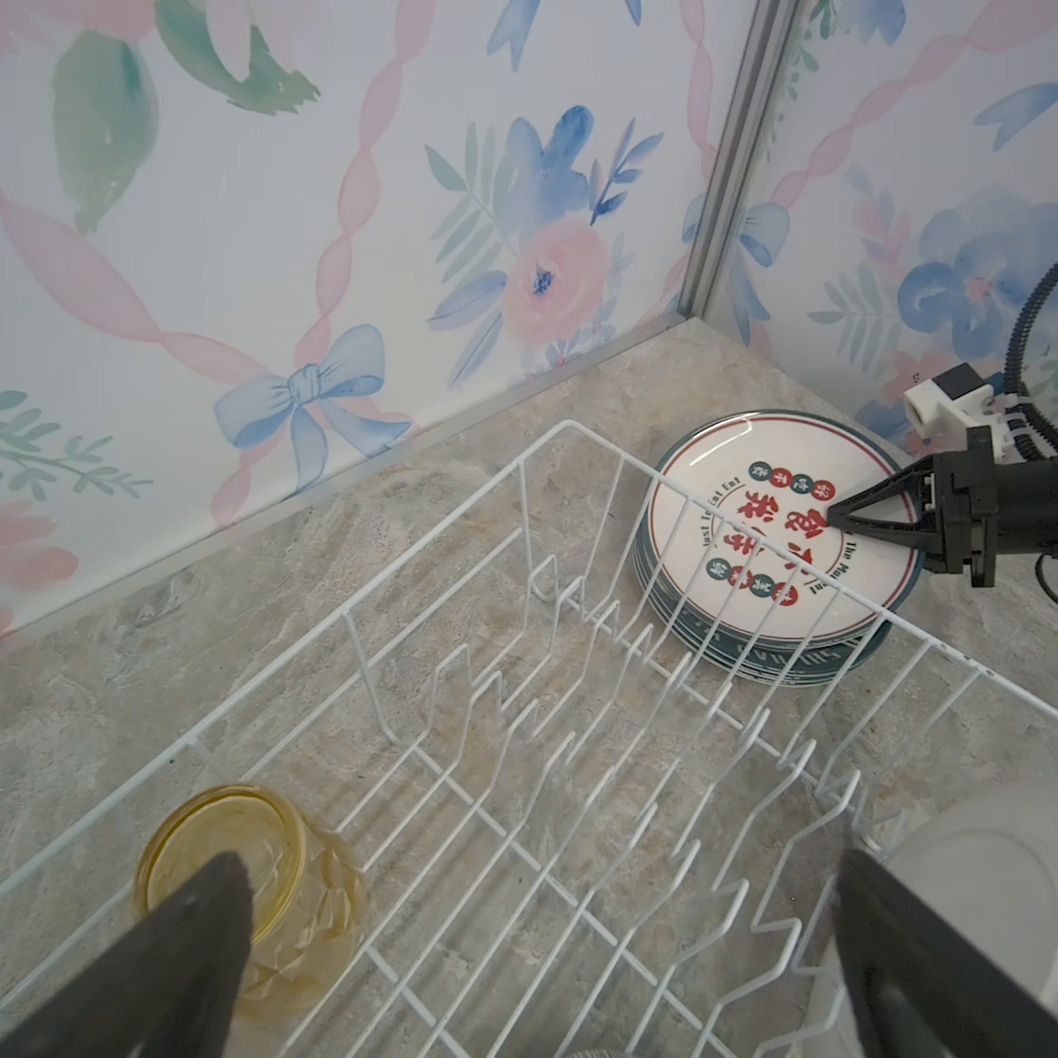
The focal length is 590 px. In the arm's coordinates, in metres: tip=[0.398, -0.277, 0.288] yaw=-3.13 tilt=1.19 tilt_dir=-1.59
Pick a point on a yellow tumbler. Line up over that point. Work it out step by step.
Yellow tumbler: pixel (317, 897)
Going straight down, the gripper lands at: (500, 1036)
Error right in the image ≈ -0.082 m
Error up in the image ≈ 0.039 m
Image right, in the arm's axes = (cos(yaw), sin(yaw)) = (cos(-3.13), sin(-3.13)) = (-1.000, -0.012)
Image up, in the arm's axes = (-sin(yaw), cos(yaw)) = (0.012, -1.000)
Move = error right · image right + error up · image up = -0.082 · (-1.000, -0.012) + 0.039 · (0.012, -1.000) = (0.082, -0.038) m
Target = tip + move = (0.398, -0.277) + (0.082, -0.038) = (0.480, -0.315) m
Distance to move = √(0.082² + (-0.038)²) = 0.090 m
Lined up before the move (within 0.02 m)? 0.090 ≥ 0.02, so no
